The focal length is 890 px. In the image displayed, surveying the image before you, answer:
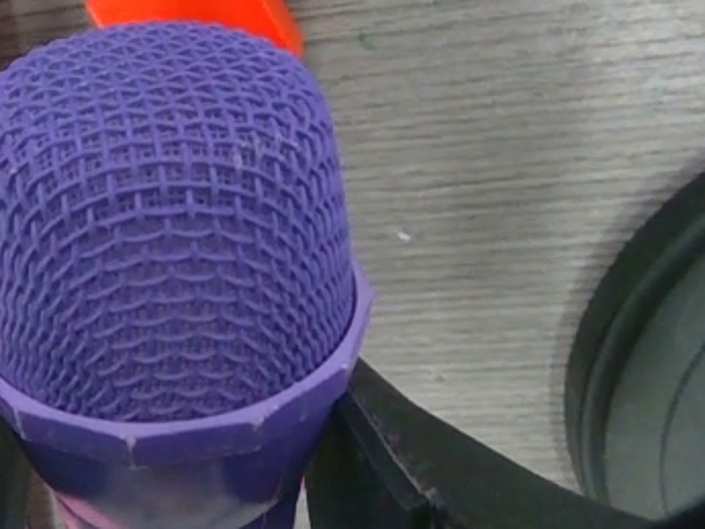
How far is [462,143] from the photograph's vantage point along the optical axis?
162 mm

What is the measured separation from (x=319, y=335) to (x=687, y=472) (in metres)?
0.092

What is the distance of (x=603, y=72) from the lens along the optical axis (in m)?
0.158

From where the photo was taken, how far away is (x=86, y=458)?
8.8 centimetres

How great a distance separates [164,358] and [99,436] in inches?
0.46

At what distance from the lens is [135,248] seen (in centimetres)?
9.1

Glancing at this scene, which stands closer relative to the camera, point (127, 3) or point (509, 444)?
point (127, 3)

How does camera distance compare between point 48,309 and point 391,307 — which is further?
point 391,307

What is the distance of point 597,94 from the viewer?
160 millimetres

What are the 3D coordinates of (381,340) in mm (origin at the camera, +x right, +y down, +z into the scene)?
(5, 15, 176)

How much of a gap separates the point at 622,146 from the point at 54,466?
116 mm

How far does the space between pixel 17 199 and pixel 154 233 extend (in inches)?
0.62

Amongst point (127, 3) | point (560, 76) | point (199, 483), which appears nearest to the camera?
point (199, 483)

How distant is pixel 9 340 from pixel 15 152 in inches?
0.86

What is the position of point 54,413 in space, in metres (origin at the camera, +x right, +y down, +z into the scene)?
(-0.033, 0.017, 0.094)

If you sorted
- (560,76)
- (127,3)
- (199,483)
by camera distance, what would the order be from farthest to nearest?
(560,76), (127,3), (199,483)

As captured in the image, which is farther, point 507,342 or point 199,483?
point 507,342

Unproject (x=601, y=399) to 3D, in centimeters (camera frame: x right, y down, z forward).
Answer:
(4.3, 2.4, 16.9)

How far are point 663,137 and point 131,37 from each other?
0.101m

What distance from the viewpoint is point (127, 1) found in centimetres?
12.6

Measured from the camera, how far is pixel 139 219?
90 mm

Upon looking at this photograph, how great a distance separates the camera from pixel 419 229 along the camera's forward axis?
0.551 feet

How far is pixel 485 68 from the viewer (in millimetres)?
157
